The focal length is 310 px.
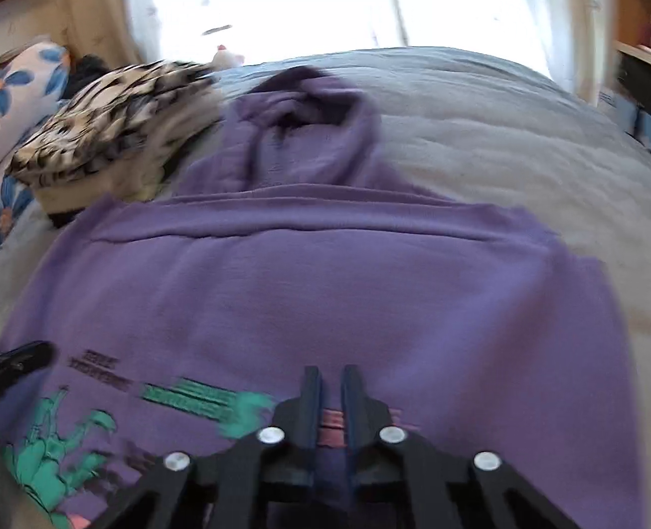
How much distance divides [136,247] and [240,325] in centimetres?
14.5

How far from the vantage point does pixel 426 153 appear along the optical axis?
1.016 ft

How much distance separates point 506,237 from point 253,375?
6.56 inches

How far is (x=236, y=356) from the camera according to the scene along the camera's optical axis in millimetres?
135

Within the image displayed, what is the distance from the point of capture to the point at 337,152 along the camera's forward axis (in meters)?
0.272

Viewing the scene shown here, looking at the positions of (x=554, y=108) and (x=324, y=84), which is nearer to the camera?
(x=324, y=84)

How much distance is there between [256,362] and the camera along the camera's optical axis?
0.432 ft

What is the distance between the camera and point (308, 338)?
13.5cm

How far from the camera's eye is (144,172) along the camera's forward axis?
1.069 ft

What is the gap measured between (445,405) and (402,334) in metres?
0.038

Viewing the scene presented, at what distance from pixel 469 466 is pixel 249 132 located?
0.338 m

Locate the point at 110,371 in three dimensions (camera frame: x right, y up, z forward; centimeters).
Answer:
(-12.2, -5.6, 13.3)

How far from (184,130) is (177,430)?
1.339ft

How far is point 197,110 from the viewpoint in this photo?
1.274 feet

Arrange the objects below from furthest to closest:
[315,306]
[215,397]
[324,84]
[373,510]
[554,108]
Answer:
[554,108]
[324,84]
[315,306]
[215,397]
[373,510]

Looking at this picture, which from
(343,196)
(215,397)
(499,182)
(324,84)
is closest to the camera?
(215,397)

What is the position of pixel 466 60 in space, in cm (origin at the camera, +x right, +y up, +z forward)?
(38.0, 58.2, 65.0)

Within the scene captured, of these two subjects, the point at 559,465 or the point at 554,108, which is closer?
the point at 559,465

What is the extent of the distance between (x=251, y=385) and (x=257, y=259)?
3.12 inches

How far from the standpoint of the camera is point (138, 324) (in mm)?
154

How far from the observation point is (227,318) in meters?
0.152

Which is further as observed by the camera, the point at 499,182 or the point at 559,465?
the point at 499,182

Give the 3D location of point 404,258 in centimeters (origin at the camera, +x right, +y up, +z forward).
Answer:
(4.4, 0.3, 16.6)
